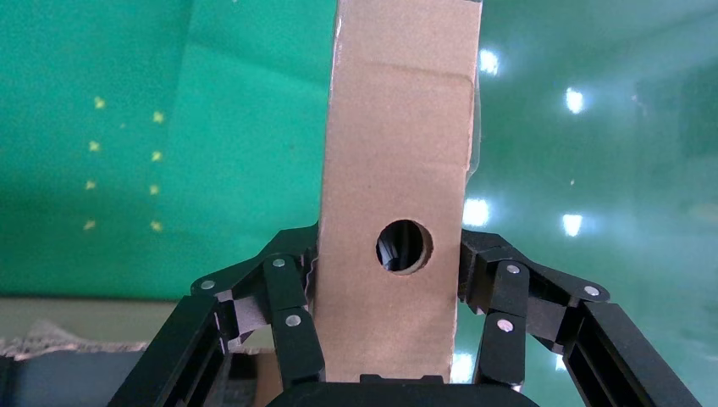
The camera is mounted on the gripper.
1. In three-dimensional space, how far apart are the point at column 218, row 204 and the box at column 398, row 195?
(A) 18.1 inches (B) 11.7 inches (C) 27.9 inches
(A)
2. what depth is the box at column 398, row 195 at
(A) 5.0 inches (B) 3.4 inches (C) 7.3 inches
(A)
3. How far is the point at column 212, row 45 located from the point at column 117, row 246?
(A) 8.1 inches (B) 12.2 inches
(B)
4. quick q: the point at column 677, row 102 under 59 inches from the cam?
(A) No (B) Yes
(B)
